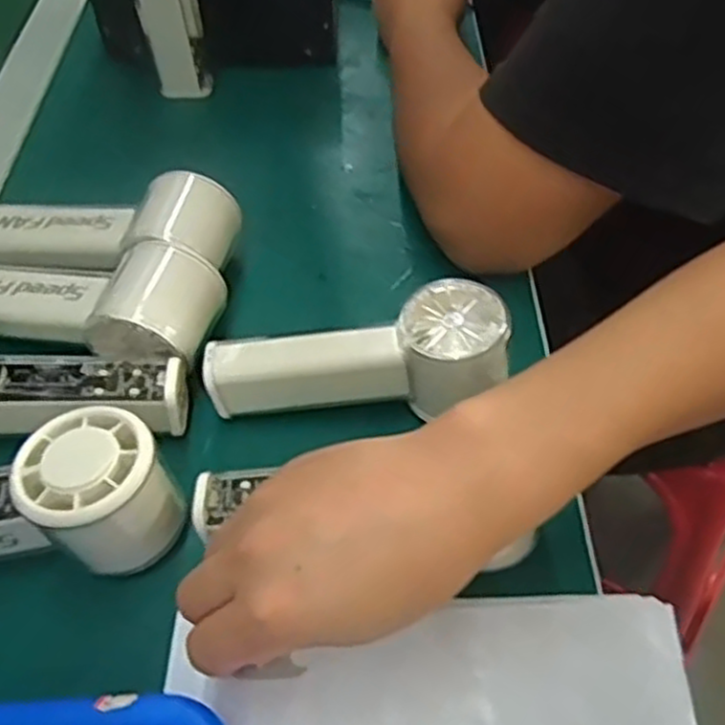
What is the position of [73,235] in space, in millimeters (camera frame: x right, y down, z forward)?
(-164, -72, 455)

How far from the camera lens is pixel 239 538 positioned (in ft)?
0.88

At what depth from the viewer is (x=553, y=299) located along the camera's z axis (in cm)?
74.0

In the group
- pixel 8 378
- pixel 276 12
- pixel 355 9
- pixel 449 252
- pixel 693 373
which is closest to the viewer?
pixel 693 373

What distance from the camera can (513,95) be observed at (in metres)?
0.41

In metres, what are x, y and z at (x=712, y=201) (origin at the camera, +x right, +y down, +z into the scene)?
(0.186, -0.086, 0.391)

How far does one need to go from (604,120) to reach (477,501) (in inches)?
9.23

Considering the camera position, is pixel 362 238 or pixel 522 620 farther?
pixel 362 238

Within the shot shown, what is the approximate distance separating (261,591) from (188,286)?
20.1 centimetres

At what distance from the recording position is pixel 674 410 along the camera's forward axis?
285 millimetres

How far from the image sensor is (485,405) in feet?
0.89

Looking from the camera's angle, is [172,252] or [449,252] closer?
[172,252]

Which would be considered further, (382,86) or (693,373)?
(382,86)

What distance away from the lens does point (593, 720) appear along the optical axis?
0.975 ft

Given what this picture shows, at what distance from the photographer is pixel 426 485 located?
0.26m

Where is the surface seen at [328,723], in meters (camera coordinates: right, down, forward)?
(-0.013, 0.144, 0.301)

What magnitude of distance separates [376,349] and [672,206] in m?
0.18

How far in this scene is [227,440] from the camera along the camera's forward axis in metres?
0.40

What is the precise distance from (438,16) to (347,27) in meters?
0.14

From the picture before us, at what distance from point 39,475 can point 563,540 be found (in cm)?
23.4

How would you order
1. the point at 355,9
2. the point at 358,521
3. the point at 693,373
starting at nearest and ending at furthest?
1. the point at 358,521
2. the point at 693,373
3. the point at 355,9

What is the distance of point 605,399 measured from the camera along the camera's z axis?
0.911ft

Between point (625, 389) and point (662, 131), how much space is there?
170 millimetres
